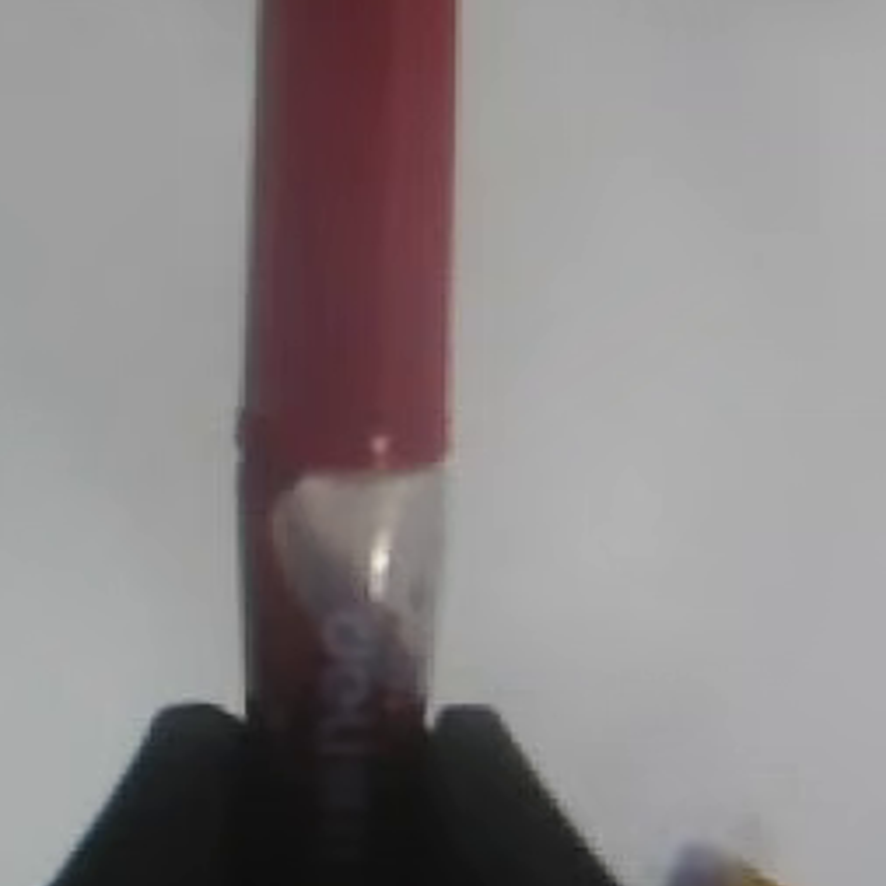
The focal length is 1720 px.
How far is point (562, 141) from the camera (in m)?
0.221
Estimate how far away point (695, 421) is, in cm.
22.9
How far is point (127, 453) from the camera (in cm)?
21.0
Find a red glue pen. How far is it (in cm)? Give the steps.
Position in the image: (344, 414)
Edge pixels: (246, 605), (431, 610)
Apparent size = √((431 - 246)² + (610 - 605)²) = 185 px
Physical size ≈ 1.2 cm
Distance from the camera = focal length · physical size / apparent size = 1720 · 1.2 / 185 = 11.2 cm
